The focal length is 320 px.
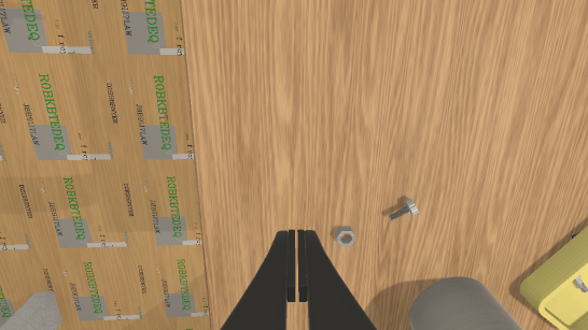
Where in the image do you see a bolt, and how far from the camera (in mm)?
[405, 210], 284 mm

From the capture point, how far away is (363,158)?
0.901 feet

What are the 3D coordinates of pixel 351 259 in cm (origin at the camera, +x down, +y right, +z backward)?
(9.0, 5.5, -31.0)

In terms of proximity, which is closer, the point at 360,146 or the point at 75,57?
the point at 360,146

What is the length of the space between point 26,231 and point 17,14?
80.2 centimetres

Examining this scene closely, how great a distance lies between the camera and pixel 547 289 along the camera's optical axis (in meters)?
0.306

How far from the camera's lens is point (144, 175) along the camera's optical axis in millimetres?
1248

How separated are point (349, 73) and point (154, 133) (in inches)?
43.03

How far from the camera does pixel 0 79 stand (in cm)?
110.6

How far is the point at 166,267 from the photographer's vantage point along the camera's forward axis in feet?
4.573

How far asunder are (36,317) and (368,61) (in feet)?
5.384

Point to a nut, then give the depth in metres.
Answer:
[347,240], 0.298 metres

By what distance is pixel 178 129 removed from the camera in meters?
1.192

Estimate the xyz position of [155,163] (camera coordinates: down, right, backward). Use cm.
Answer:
(-0.5, -51.7, -123.4)

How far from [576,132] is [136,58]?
46.52 inches

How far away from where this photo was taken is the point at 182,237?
4.421ft

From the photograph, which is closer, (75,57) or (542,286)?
(542,286)

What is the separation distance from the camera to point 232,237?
295mm
